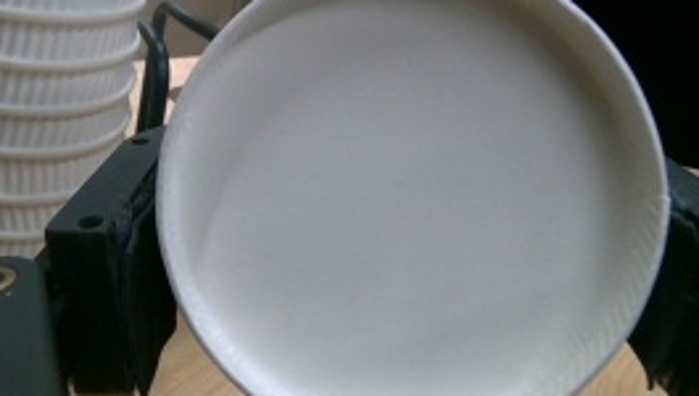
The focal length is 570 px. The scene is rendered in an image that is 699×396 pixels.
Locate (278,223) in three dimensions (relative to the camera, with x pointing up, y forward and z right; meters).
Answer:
(-0.003, 0.082, -0.010)

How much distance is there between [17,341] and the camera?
0.193 feet

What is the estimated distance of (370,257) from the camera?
8.3cm

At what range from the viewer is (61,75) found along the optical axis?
176mm

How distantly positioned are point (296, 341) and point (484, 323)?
26 millimetres

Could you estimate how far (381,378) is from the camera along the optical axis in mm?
81

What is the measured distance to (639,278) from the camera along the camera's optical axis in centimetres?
7.7

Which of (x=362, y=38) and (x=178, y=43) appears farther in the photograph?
(x=178, y=43)

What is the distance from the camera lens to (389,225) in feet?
0.270

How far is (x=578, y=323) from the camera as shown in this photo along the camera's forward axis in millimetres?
80

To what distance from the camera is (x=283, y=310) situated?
3.23 inches

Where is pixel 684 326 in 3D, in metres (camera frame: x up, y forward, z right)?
(-0.017, 0.080, 0.044)

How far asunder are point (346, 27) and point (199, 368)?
0.695 ft

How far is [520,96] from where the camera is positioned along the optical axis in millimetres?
81

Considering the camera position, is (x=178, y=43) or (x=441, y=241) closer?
(x=441, y=241)

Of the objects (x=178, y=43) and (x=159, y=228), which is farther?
(x=178, y=43)

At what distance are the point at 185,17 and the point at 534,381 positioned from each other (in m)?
0.212

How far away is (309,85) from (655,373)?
6.4 centimetres

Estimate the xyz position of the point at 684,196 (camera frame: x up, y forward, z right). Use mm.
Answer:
(0, 82, 47)
